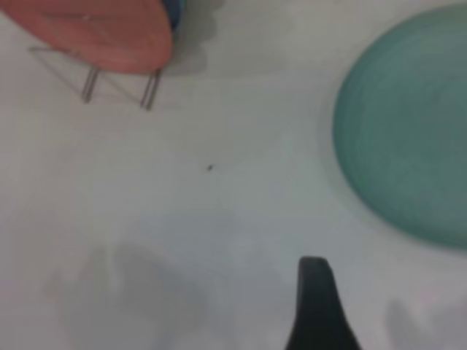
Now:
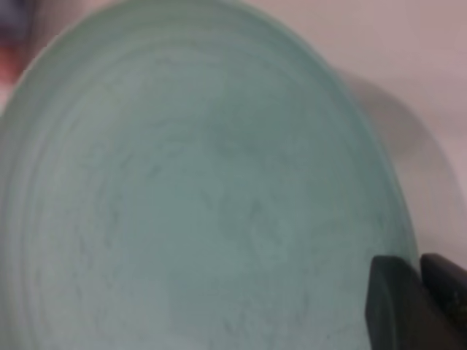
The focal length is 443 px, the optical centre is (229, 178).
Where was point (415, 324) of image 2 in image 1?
on the gripper
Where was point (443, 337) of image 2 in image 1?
on the gripper
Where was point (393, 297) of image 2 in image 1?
on the gripper
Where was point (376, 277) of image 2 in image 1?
on the gripper
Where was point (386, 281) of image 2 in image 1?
on the gripper
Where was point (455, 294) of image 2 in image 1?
on the gripper
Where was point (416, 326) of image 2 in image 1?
on the gripper
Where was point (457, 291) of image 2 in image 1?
on the gripper
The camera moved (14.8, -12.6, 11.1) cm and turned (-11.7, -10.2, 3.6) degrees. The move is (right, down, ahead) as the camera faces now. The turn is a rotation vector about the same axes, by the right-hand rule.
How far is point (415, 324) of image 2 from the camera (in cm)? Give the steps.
In image 1: it moves with the camera, so can't triangulate
Depth by eye ≈ 9.0 cm
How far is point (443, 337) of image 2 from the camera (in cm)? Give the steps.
In image 1: it moves with the camera, so can't triangulate
Depth by eye ≈ 8.6 cm
